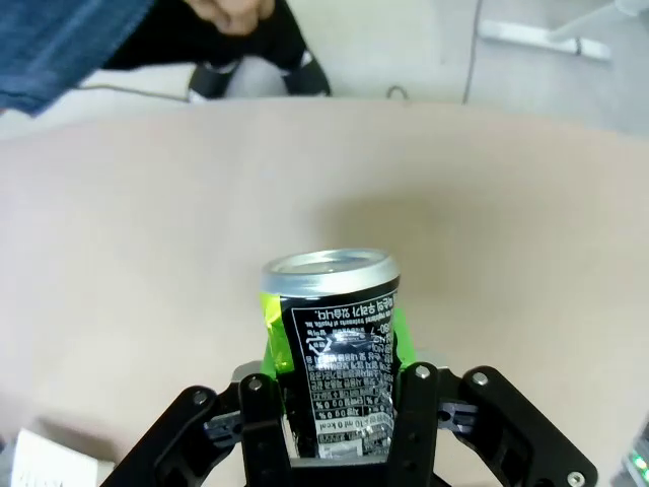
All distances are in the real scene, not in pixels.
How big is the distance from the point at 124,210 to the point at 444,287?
200mm

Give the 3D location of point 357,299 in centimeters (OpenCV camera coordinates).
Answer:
(1.0, 1.4, 10.9)

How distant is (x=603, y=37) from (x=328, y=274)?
4.251 feet

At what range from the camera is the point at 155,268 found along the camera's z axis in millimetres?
220

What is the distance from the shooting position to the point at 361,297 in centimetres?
10.9

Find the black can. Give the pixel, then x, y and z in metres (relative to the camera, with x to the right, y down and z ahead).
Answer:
(339, 329), at (0.005, 0.024, 0.111)

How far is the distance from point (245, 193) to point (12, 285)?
0.801ft

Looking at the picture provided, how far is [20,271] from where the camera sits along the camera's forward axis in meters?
0.238

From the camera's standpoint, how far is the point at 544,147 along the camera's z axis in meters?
0.175

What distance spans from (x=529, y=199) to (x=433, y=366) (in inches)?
5.12

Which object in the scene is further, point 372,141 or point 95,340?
point 95,340

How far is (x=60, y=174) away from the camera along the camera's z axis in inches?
8.24

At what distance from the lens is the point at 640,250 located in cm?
18.2

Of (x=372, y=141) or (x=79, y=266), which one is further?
(x=79, y=266)

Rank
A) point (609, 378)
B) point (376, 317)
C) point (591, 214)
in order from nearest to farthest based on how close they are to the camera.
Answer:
point (376, 317) → point (591, 214) → point (609, 378)

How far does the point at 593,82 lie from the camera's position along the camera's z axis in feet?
2.773

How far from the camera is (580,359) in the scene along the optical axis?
8.19 inches

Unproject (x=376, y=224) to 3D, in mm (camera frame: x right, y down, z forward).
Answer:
(28, -14, 198)
